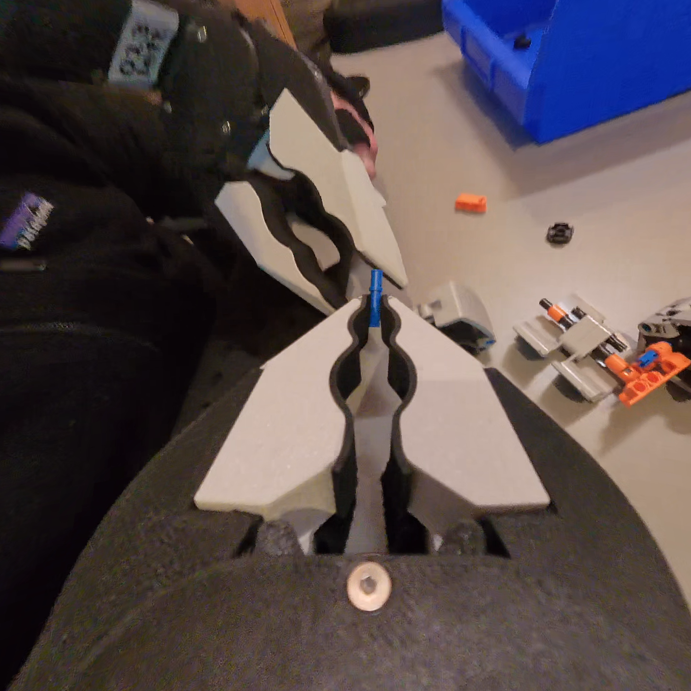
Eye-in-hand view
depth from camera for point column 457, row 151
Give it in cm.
30.8 cm
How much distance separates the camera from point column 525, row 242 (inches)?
9.5 in
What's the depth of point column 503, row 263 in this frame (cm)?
23.9 cm
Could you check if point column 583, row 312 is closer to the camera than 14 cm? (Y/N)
N
